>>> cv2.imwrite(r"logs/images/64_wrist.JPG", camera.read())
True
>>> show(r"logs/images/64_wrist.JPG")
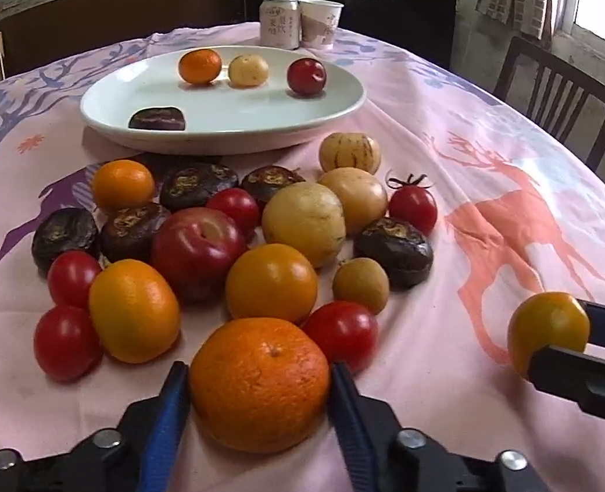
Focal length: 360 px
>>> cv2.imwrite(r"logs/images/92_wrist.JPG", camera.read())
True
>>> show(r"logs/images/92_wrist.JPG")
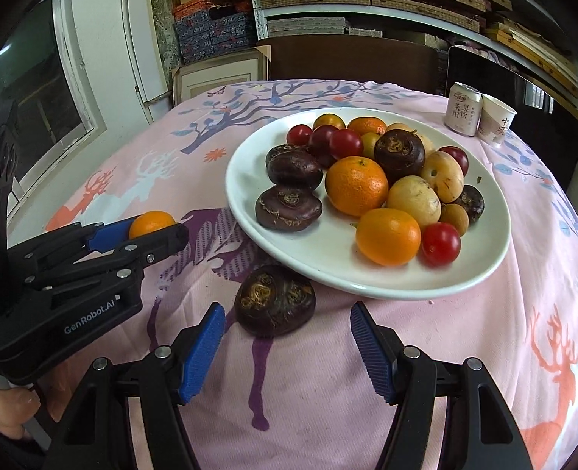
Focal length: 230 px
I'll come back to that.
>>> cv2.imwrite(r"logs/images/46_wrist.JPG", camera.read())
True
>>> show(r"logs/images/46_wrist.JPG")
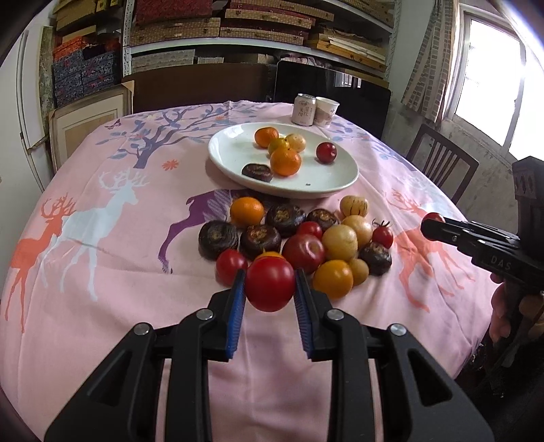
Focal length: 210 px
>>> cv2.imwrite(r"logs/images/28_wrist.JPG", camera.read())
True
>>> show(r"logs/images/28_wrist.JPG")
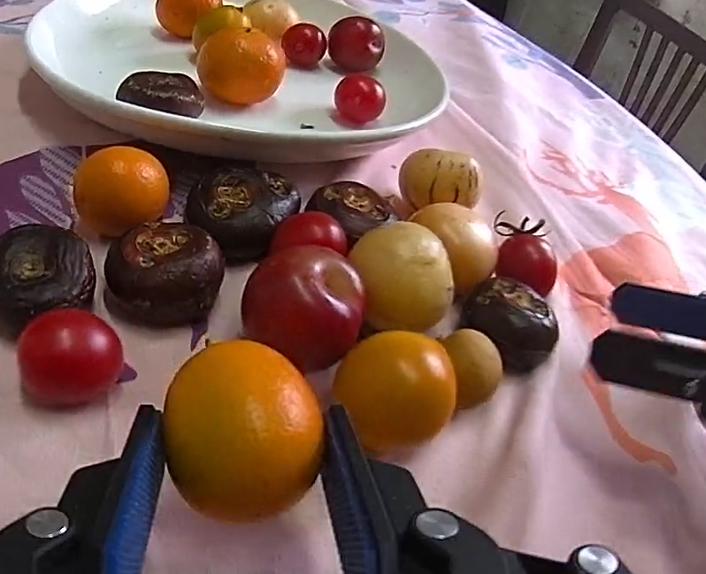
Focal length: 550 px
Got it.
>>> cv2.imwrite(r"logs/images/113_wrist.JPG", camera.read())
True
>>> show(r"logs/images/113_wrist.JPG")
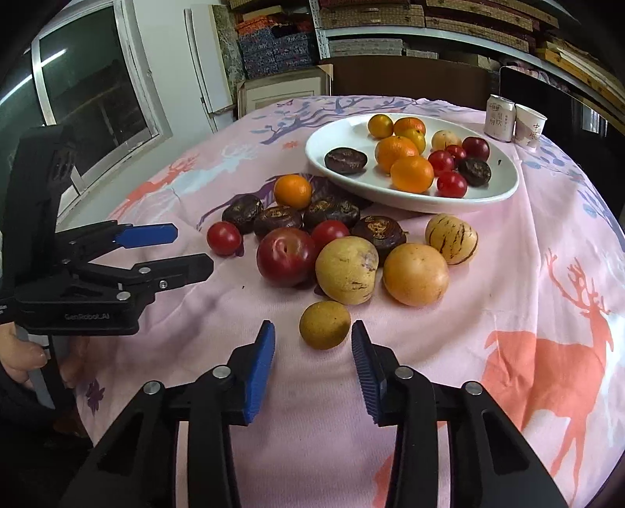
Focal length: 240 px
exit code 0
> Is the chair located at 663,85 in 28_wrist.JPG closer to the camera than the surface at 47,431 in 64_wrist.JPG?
Nope
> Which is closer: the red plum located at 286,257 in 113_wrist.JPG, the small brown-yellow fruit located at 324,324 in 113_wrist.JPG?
The small brown-yellow fruit
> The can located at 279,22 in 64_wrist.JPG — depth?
About 483 millimetres
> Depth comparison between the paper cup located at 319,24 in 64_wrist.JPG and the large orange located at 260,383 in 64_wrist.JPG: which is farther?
The paper cup
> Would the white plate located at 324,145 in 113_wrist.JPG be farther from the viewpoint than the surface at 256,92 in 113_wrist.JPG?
Nope
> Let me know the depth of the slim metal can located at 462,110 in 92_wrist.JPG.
About 270 millimetres
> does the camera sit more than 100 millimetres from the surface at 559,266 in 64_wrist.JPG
Yep
